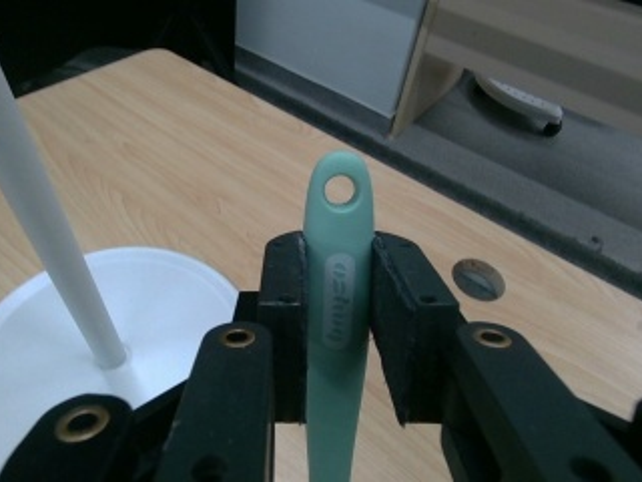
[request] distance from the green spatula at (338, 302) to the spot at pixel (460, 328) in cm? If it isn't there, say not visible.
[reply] about 4 cm
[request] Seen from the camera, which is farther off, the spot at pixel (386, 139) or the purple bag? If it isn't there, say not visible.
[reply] not visible
